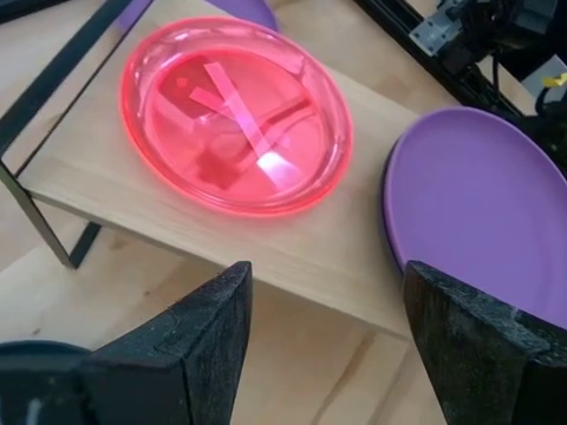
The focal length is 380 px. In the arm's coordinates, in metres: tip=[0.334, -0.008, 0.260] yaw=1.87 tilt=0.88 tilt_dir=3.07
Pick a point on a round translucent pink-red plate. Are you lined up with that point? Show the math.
Round translucent pink-red plate: at (233, 112)
Spot straight below the gripper: (188, 362)
Error right in the picture: about -0.011 m, ignoring height (the point only appears right of the landing spot because of the viewpoint)
Error up in the picture: about 0.152 m
Picture right, in the arm's axes = (cos(yaw), sin(yaw)) = (cos(1.87), sin(1.87)) = (-0.295, 0.956)
Picture up, in the arm's axes = (-sin(yaw), cos(yaw)) = (-0.956, -0.295)
Move = error right * picture right + error up * picture up = -0.011 * (-0.295, 0.956) + 0.152 * (-0.956, -0.295) = (-0.142, -0.055) m
New position = tip + move = (0.334, -0.008) + (-0.142, -0.055) = (0.192, -0.063) m
Length of the move = sqrt((-0.142)^2 + (-0.055)^2) = 0.152 m
Lined up (within 0.02 m)? 0.152 >= 0.02, so no
